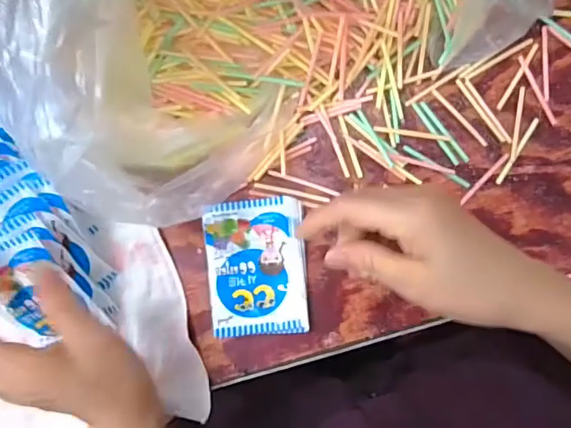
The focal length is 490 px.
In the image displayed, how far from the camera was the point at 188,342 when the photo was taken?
0.404 metres

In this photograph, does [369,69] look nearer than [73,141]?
No

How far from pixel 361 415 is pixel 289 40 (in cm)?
28.2

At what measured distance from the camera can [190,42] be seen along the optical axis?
40.4 centimetres

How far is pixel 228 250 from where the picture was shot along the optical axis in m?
0.400

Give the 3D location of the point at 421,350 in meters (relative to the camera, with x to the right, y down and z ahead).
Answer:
(0.119, 0.119, 0.421)

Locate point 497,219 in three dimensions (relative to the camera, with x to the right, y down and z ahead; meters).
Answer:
(0.172, 0.005, 0.387)

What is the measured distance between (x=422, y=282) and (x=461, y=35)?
8.81 inches

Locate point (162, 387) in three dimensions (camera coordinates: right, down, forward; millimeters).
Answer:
(-99, 140, 404)

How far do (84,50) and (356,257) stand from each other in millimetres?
212

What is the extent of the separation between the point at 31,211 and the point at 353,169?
244 millimetres

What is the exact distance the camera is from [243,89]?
0.401 metres

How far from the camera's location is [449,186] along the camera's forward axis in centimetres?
39.5

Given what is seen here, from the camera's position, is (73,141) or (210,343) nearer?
(73,141)

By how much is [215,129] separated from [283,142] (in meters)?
0.056

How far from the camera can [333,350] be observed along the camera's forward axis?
396 millimetres

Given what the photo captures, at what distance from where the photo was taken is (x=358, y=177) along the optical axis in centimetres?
40.2

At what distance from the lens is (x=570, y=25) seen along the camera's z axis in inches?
15.36

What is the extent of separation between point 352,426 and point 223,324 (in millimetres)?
134

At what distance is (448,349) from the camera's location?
1.349 ft
